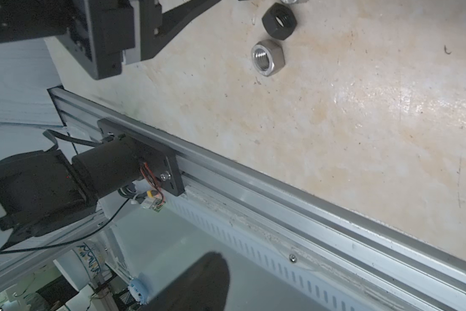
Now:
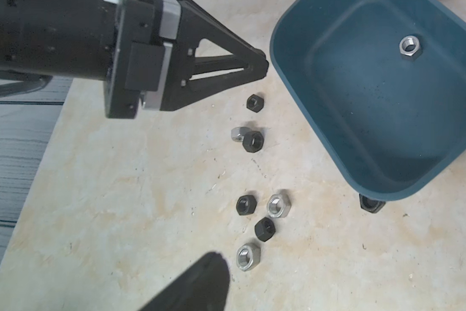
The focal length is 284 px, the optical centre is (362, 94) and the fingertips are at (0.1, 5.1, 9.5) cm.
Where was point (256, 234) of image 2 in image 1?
[268, 30]
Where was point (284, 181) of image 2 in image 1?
out of view
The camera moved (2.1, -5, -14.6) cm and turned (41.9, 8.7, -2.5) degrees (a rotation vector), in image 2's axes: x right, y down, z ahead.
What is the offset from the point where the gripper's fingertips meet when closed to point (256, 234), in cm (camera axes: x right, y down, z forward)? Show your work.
Same point in image 1: (268, 30)
Lens distortion: small
Corrected for the turn = (268, 30) rotated by (-41.9, -8.7, 2.5) degrees = (199, 250)
Shift in x = 199 - 256 = -57 px
Pixels from centre = 199 - 362 = -163 px
Depth = (focal length * move right - pixels from centre * move ahead) / shift = (284 * 2.1 - (-163) * (-14.6)) / (-57) = (596.4 - 2379.8) / (-57) = -1783.4 / (-57) = 31.3 cm
Right of the camera: about -11.6 cm
Down from the camera: about 14.3 cm
From the fingertips = (right, down, depth) - fingertips = (-11.6, 14.3, 31.3) - (0.1, 5.1, 9.5) = (-11.7, 9.2, 21.8) cm
If I closed now, would that point be between the fingertips? no
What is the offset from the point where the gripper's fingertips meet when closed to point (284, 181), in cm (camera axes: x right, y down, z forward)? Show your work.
Same point in image 1: out of view, so can't triangulate
Estimated depth: about 33.5 cm
Right of the camera: about -9.2 cm
Down from the camera: about 9.5 cm
From the fingertips = (right, down, depth) - fingertips = (-9.2, 9.5, 33.5) - (0.1, 5.1, 9.5) = (-9.3, 4.4, 24.0) cm
If I closed now, would that point be between the fingertips? no
